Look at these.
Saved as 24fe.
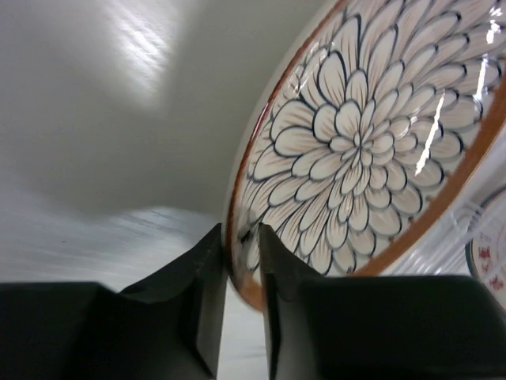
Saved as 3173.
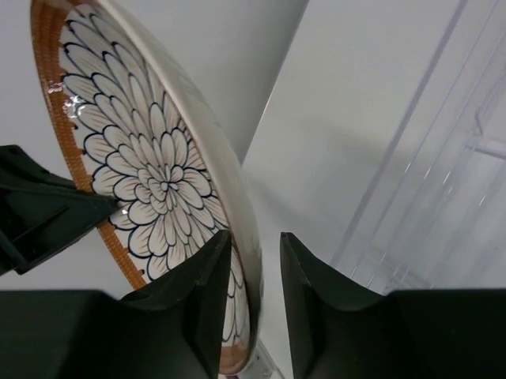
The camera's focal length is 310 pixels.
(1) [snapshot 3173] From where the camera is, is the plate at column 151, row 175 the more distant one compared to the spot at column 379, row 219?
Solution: nope
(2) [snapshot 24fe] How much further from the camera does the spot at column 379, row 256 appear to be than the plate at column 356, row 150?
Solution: roughly 54 millimetres
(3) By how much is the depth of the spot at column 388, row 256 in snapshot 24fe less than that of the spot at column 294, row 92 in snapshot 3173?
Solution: 362 millimetres
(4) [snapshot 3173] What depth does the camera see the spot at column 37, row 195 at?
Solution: roughly 236 millimetres
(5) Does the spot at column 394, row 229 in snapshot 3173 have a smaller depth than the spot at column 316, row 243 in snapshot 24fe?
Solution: nope
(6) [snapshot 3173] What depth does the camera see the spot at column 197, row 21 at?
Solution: roughly 639 millimetres
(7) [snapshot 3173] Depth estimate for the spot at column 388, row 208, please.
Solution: roughly 391 millimetres
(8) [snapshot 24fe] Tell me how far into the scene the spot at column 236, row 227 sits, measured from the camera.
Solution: roughly 145 millimetres
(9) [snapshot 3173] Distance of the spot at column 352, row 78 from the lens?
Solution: roughly 479 millimetres
